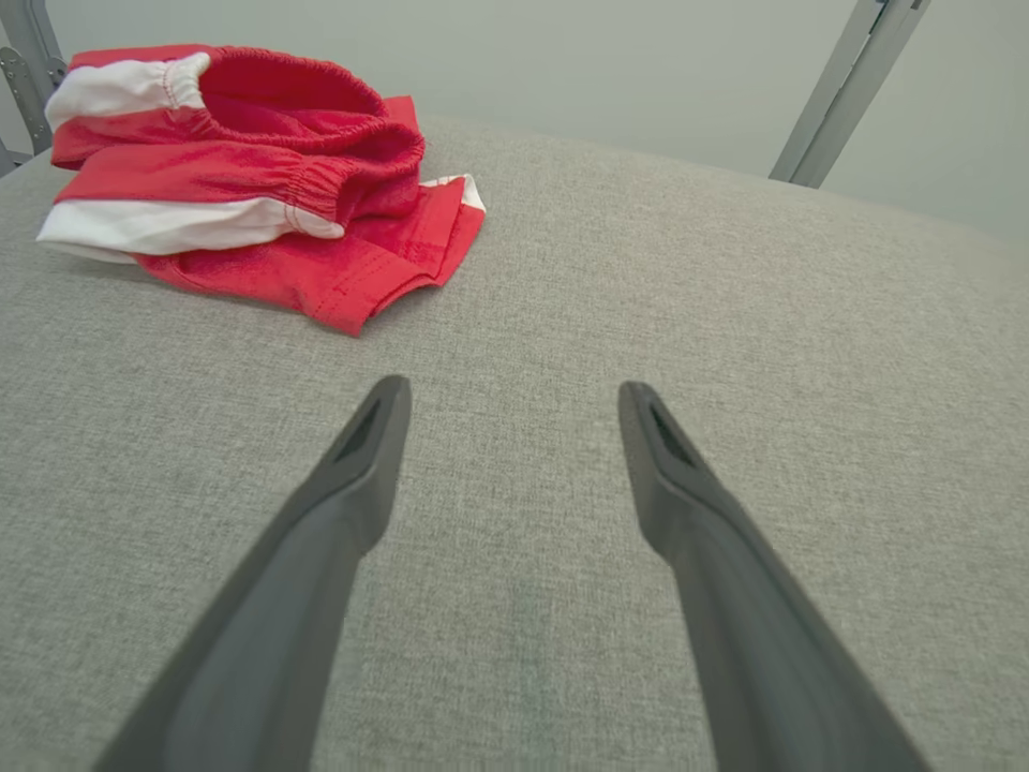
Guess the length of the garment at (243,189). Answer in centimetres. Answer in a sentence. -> Measured along its longest side, the garment at (243,189) is about 19.9 cm.
